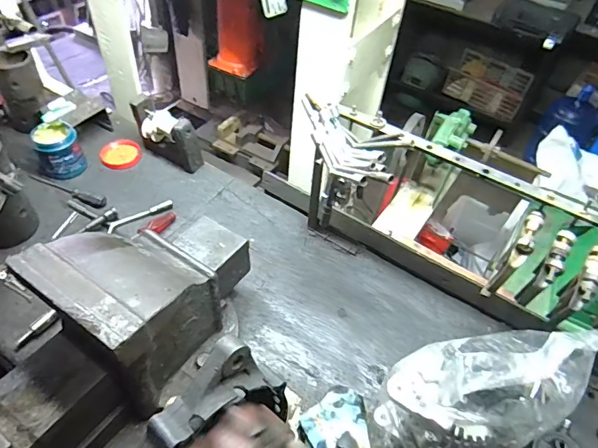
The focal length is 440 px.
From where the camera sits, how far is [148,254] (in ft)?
2.09

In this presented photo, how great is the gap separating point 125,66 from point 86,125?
0.855 feet

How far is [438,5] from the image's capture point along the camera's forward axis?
2378 mm

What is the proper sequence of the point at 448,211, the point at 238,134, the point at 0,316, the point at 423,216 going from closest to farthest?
the point at 0,316 < the point at 423,216 < the point at 238,134 < the point at 448,211

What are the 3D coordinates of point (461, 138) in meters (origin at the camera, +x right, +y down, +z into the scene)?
(0.371, -0.196, 0.997)

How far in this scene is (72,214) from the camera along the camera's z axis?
0.94 m

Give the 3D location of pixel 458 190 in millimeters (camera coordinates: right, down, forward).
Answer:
(818, -170, 2234)

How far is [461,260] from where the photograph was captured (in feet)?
6.14

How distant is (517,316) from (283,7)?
0.72 metres

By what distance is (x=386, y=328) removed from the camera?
0.81 m

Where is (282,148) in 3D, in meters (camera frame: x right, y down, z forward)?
(-0.050, -0.224, 1.295)

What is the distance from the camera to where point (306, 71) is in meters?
0.93

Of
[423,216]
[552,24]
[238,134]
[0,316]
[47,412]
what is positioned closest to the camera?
[47,412]

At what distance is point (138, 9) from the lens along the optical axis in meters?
2.34

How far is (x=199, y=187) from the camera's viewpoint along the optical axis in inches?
40.20

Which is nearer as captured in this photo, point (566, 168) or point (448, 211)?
point (566, 168)

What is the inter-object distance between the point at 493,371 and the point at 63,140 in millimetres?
952

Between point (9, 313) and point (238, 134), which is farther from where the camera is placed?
point (238, 134)

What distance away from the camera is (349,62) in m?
0.91

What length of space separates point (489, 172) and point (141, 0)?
8.000ft

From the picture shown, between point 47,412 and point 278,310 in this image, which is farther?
point 278,310

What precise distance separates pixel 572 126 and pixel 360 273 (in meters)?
2.02

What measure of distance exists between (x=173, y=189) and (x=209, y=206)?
0.10m
